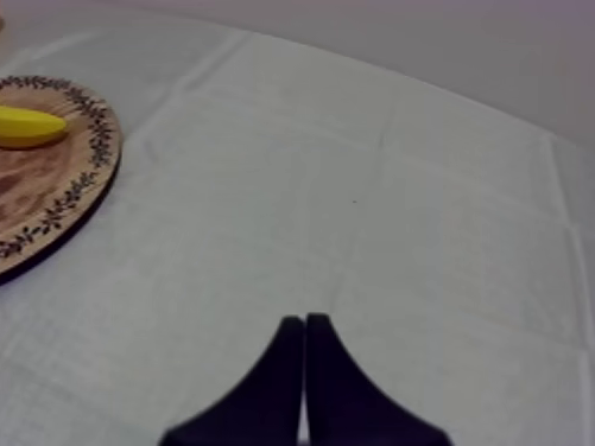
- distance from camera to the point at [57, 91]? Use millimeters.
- 427 millimeters.
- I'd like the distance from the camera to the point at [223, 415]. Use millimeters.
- About 66 millimeters from the camera.
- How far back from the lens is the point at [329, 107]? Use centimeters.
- Looks like 50.3 centimeters.
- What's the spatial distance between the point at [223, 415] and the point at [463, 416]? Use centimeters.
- 25.7 centimeters or so.
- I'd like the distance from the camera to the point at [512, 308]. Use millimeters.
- Maybe 345 millimeters.
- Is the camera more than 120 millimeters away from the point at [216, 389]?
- Yes.
